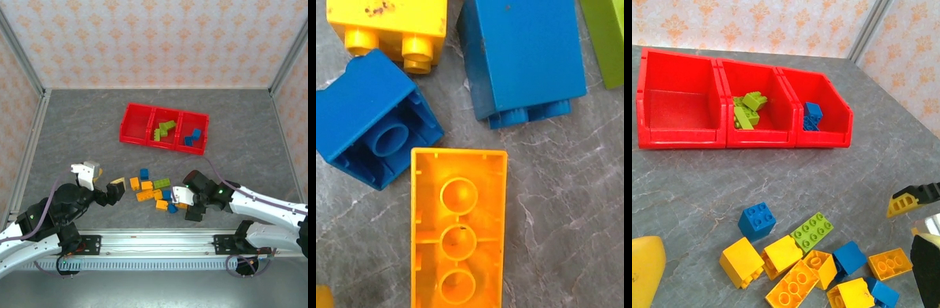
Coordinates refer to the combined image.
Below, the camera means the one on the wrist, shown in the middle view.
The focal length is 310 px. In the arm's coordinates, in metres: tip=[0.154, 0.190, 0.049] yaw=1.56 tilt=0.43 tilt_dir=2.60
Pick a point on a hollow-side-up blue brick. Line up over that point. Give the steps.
Hollow-side-up blue brick: pixel (366, 129)
Spot straight below the gripper: (477, 280)
Offset right in the picture ≈ -0.034 m
Offset up in the picture ≈ 0.051 m
Picture right, in the arm's axes = (cos(yaw), sin(yaw)) = (cos(1.56), sin(1.56)) = (0.011, 1.000)
Picture up, in the arm's axes = (-sin(yaw), cos(yaw)) = (-1.000, 0.011)
Move = offset right × picture right + offset up × picture up = -0.034 × (0.011, 1.000) + 0.051 × (-1.000, 0.011) = (-0.051, -0.033) m
Goal = tip + move = (0.154, 0.190) + (-0.051, -0.033) = (0.103, 0.157) m
Distance to move = √((-0.051)² + (-0.033)²) = 0.061 m
Lined up already (within 0.02 m)? 0.061 ≥ 0.02, so no
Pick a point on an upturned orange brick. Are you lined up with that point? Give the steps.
Upturned orange brick: pixel (458, 243)
Spot straight below the gripper: (477, 280)
Offset right in the picture ≈ -0.006 m
Offset up in the picture ≈ 0.014 m
Picture right, in the arm's axes = (cos(yaw), sin(yaw)) = (cos(1.56), sin(1.56)) = (0.011, 1.000)
Picture up, in the arm's axes = (-sin(yaw), cos(yaw)) = (-1.000, 0.011)
Move = offset right × picture right + offset up × picture up = -0.006 × (0.011, 1.000) + 0.014 × (-1.000, 0.011) = (-0.014, -0.006) m
Goal = tip + move = (0.154, 0.190) + (-0.014, -0.006) = (0.140, 0.184) m
Distance to move = √((-0.014)² + (-0.006)²) = 0.015 m
Lined up (within 0.02 m)? 0.015 < 0.02, so yes
